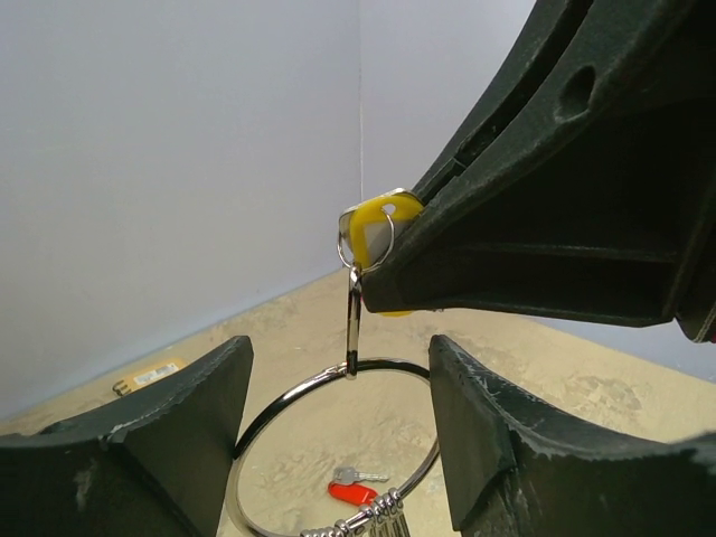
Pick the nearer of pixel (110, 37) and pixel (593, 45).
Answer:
Pixel (593, 45)
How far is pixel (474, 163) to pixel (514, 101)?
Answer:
Around 1.6 cm
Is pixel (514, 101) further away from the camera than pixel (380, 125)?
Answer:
No
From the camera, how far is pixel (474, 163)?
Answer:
Around 9.8 cm
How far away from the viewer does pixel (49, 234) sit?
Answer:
Around 51.3 cm
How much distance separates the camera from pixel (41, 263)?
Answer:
Around 51.4 cm
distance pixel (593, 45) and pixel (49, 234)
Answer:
Around 60.4 cm
